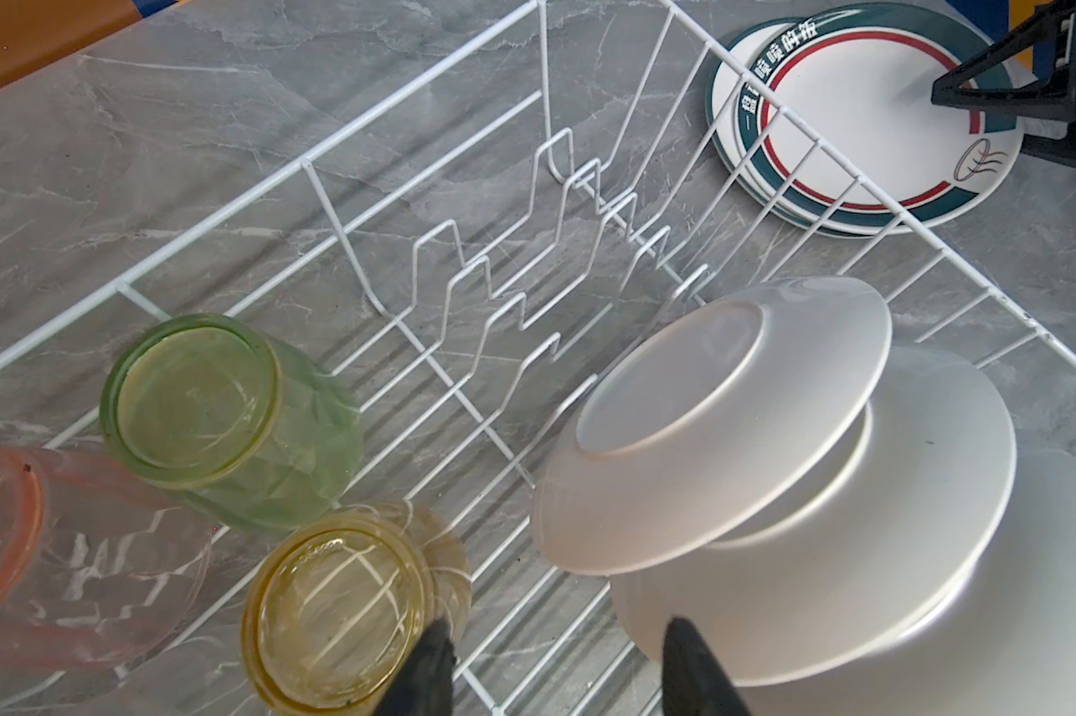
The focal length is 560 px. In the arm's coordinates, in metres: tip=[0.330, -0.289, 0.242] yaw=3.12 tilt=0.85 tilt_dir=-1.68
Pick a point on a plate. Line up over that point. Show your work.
Plate: at (823, 577)
Where the gripper would land: (511, 602)
Gap right in the image ≈ 0.099 m
Gap up in the image ≈ 0.011 m
Image right, in the arm's axes = (cos(yaw), sin(yaw)) = (cos(3.12), sin(3.12)) = (-1.000, 0.022)
Image up, in the arm's axes = (-sin(yaw), cos(yaw)) = (-0.022, -1.000)
Move = gap right * image right + gap up * image up = 0.099 * (-1.000, 0.022) + 0.011 * (-0.022, -1.000) = (-0.099, -0.009) m
Goal = tip + move = (0.330, -0.289) + (-0.099, -0.009) = (0.231, -0.298) m
Length of the move = sqrt((-0.099)^2 + (-0.009)^2) = 0.099 m
Lined up to begin with (within 0.02 m)? 0.099 >= 0.02, so no
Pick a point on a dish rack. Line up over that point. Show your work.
Dish rack: at (516, 214)
Where the gripper would land: (511, 602)
Gap right in the image ≈ -0.005 m
Gap up in the image ≈ 0.224 m
Image right, in the arm's axes = (cos(yaw), sin(yaw)) = (cos(3.12), sin(3.12)) = (-1.000, 0.022)
Image up, in the arm's axes = (-sin(yaw), cos(yaw)) = (-0.022, -1.000)
Move = gap right * image right + gap up * image up = -0.005 * (-1.000, 0.022) + 0.224 * (-0.022, -1.000) = (0.000, -0.224) m
Goal = tip + move = (0.330, -0.289) + (0.000, -0.224) = (0.330, -0.513) m
Length of the move = sqrt(0.000^2 + (-0.224)^2) = 0.224 m
Lined up to begin with (within 0.02 m)? 0.224 >= 0.02, so no
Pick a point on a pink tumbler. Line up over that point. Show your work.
Pink tumbler: at (7, 556)
Where the gripper would land: (511, 602)
Gap right in the image ≈ -0.172 m
Gap up in the image ≈ 0.017 m
Image right, in the arm's axes = (cos(yaw), sin(yaw)) = (cos(3.12), sin(3.12)) = (-1.000, 0.022)
Image up, in the arm's axes = (-sin(yaw), cos(yaw)) = (-0.022, -1.000)
Move = gap right * image right + gap up * image up = -0.172 * (-1.000, 0.022) + 0.017 * (-0.022, -1.000) = (0.172, -0.021) m
Goal = tip + move = (0.330, -0.289) + (0.172, -0.021) = (0.502, -0.310) m
Length of the move = sqrt(0.172^2 + (-0.021)^2) = 0.173 m
Lined up to begin with (within 0.02 m)? 0.173 >= 0.02, so no
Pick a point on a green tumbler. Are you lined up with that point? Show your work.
Green tumbler: at (225, 416)
Where the gripper would land: (511, 602)
Gap right in the image ≈ -0.112 m
Gap up in the image ≈ 0.064 m
Image right, in the arm's axes = (cos(yaw), sin(yaw)) = (cos(3.12), sin(3.12)) = (-1.000, 0.022)
Image up, in the arm's axes = (-sin(yaw), cos(yaw)) = (-0.022, -1.000)
Move = gap right * image right + gap up * image up = -0.112 * (-1.000, 0.022) + 0.064 * (-0.022, -1.000) = (0.111, -0.066) m
Goal = tip + move = (0.330, -0.289) + (0.111, -0.066) = (0.441, -0.355) m
Length of the move = sqrt(0.111^2 + (-0.066)^2) = 0.129 m
Lined up (within 0.02 m)? 0.129 >= 0.02, so no
